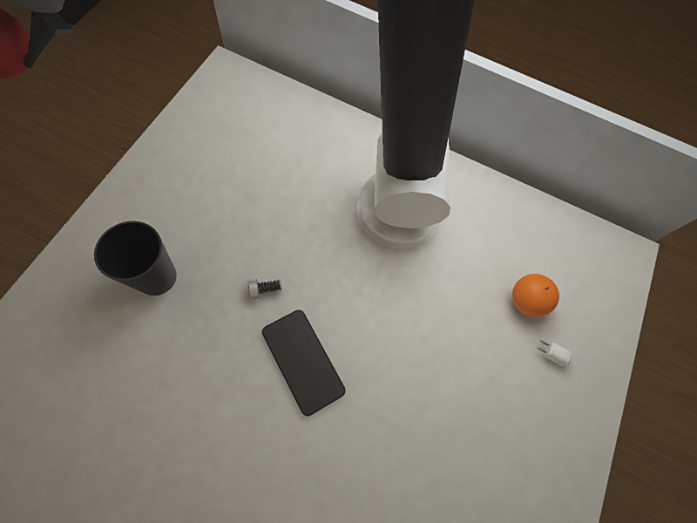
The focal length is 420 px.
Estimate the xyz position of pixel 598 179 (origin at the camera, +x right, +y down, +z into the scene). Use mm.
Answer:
(437, -142, 739)

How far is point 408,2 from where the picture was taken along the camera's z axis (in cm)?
33.7

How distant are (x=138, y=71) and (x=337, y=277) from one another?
1761mm

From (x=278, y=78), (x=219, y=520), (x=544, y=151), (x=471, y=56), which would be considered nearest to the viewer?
(x=219, y=520)

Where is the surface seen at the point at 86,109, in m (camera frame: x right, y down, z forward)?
(-1.117, -0.649, 1.806)

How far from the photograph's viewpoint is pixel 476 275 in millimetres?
711

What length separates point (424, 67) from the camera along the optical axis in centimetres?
39.2

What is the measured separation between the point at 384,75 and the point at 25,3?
1.113 feet

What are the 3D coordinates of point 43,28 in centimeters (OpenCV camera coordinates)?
(-29.3, -22.4, 40.7)

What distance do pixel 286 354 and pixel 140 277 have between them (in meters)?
0.23

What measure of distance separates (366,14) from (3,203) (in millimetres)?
1660

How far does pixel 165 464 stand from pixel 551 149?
0.77 metres

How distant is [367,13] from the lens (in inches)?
26.66

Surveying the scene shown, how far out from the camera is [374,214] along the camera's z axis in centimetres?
69.7

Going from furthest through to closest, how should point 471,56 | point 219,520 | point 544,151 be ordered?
point 544,151
point 471,56
point 219,520

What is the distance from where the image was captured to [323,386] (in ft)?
2.03

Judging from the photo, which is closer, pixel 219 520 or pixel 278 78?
pixel 219 520

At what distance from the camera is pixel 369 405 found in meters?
0.62

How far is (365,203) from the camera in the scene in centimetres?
70.4

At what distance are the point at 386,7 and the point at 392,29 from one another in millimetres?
18

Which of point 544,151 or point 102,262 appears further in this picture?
point 544,151

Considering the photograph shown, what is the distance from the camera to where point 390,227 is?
692 millimetres

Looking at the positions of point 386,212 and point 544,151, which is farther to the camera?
point 544,151
